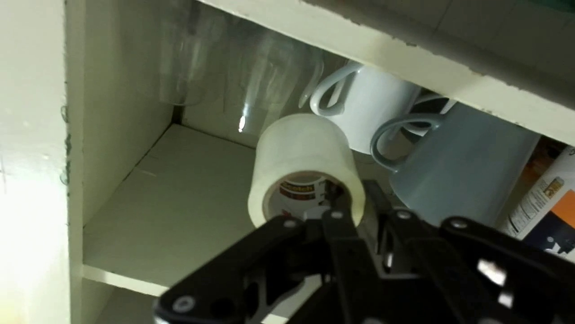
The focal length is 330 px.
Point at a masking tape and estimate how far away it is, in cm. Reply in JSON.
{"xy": [306, 140], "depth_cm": 16.5}
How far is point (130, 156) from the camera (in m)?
0.413
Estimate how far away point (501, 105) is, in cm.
21.5
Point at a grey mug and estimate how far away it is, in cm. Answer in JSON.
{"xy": [462, 157], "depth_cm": 27.1}
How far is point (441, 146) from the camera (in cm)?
28.2
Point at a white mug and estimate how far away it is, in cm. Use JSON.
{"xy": [373, 103], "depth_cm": 32.2}
